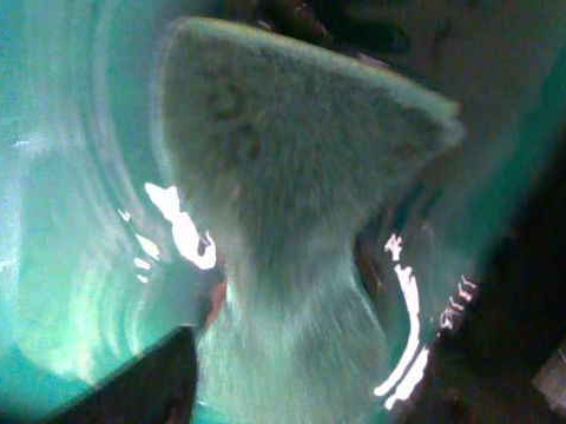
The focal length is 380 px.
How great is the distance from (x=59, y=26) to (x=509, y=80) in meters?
0.127

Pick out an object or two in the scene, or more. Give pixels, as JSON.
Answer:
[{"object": "teal-grey sponge", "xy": [288, 201]}]

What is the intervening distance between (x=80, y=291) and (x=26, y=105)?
0.067 metres

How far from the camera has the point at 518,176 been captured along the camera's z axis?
0.113m

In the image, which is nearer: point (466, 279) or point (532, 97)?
point (532, 97)

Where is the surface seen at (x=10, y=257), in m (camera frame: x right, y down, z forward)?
(-0.096, 0.016, 0.143)

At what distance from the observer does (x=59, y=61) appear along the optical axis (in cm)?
11.5

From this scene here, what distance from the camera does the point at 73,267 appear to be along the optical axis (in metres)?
0.143

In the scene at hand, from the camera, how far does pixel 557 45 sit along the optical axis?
0.321 ft

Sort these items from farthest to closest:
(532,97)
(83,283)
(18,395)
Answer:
(18,395), (83,283), (532,97)

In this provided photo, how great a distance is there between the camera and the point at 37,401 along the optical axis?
0.171 m

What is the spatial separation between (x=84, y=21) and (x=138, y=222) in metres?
0.061

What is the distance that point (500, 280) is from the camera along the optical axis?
124 millimetres

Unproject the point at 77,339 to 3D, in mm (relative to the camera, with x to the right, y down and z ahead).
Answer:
(-80, 50, 157)

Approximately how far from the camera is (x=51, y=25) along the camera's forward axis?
0.111 metres

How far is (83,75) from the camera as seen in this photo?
116 mm

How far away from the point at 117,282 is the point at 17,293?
0.039m
